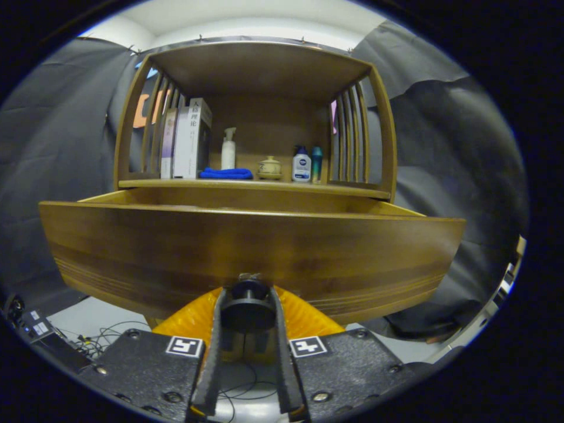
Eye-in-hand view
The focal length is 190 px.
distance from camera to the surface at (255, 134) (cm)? 62.7 centimetres.
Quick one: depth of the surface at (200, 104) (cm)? 42.6 centimetres.
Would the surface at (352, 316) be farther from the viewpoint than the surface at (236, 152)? No.
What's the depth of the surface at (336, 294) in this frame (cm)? 16.3 centimetres.
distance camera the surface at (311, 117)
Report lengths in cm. 64.1 centimetres.
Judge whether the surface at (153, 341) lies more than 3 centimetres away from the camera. Yes.
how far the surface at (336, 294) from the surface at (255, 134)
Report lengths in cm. 63.0 centimetres.
